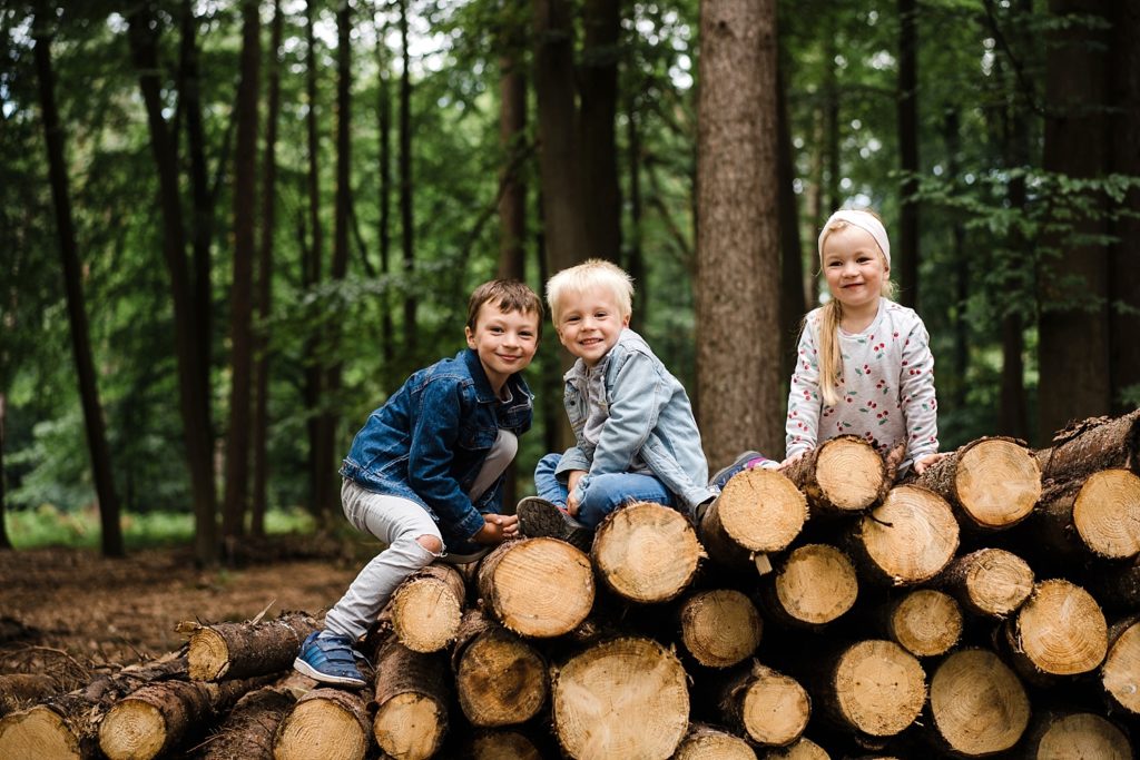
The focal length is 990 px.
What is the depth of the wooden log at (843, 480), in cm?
341.6
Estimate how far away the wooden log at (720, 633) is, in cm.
362.1
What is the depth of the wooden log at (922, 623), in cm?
361.7
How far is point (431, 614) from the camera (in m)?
3.621
